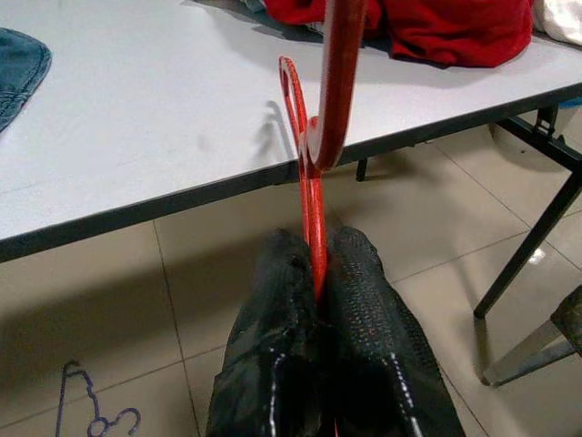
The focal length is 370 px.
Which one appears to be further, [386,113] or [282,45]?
[282,45]

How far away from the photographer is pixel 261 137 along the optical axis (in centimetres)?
24.7

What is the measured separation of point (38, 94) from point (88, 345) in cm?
77.8

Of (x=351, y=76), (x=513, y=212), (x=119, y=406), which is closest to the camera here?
(x=351, y=76)

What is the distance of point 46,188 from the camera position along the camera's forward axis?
0.211 m

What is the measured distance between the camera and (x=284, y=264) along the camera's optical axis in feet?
0.236

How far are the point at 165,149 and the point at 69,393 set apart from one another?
83.9 cm

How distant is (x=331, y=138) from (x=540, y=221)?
80.4 cm

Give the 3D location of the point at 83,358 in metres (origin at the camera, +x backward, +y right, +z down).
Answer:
(-0.867, -0.499, 0.332)

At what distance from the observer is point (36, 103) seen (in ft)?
0.919

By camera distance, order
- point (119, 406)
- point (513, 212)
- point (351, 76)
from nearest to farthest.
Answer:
point (351, 76) < point (119, 406) < point (513, 212)

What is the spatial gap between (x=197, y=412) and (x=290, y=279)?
0.859 m

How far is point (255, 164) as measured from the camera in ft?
0.743

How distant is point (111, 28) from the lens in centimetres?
39.9

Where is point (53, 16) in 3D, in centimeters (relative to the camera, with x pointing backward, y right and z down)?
(-42.7, -28.3, -23.8)

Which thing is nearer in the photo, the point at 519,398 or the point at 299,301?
the point at 299,301

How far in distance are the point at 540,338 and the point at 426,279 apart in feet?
1.267

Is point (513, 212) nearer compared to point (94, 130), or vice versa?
point (94, 130)

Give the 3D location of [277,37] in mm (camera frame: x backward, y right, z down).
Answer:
(-375, -16, -186)

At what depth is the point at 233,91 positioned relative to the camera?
0.293 metres

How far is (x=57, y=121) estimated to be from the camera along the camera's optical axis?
26.1 centimetres

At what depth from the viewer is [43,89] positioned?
0.971 ft

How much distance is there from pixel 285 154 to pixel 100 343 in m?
0.873
